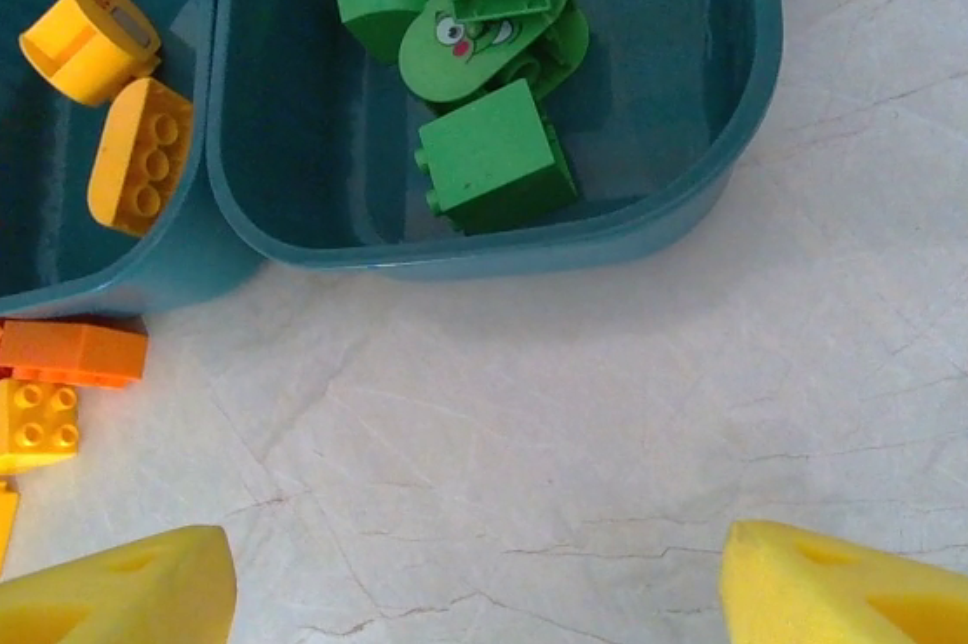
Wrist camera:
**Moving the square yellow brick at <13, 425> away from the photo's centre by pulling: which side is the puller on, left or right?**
left

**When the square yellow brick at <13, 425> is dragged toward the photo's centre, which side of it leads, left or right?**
right

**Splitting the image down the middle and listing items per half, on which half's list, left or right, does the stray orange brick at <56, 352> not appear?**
right

